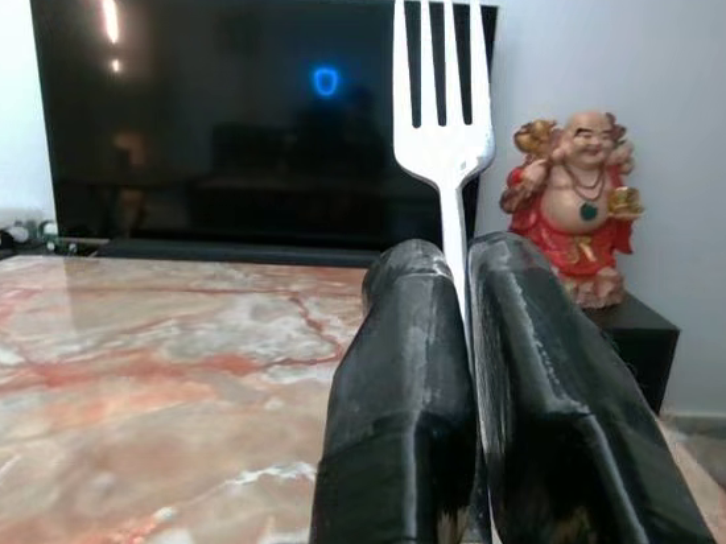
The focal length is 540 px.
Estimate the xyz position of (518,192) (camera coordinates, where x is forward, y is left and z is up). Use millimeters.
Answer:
(1165, -346, 178)

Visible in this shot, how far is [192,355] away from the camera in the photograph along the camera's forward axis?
559 mm

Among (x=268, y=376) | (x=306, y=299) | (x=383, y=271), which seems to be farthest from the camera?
(x=306, y=299)

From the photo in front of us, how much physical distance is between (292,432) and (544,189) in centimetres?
95.9

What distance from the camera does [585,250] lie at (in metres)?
1.22

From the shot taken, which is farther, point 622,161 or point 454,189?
point 622,161

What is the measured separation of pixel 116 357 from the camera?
0.55m

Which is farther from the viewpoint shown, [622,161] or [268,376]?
[622,161]

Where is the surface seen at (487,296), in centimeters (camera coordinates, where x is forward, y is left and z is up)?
(7.9, -1.9, -0.4)

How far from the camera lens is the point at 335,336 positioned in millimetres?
616

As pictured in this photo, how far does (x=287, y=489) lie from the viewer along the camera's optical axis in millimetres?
368

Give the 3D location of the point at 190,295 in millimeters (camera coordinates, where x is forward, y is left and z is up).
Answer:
(747, 242, -32)

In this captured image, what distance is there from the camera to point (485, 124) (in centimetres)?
11.8

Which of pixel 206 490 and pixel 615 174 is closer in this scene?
pixel 206 490

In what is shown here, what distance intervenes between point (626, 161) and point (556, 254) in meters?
0.28

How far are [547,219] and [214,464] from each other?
40.05 inches

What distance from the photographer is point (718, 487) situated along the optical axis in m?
0.39

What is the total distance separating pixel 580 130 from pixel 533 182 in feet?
0.52

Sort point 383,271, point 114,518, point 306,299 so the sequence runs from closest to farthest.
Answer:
point 383,271
point 114,518
point 306,299

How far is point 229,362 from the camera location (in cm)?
54.5

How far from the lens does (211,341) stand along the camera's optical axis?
1.955 feet

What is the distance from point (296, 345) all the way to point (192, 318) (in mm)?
155

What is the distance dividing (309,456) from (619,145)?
1129mm
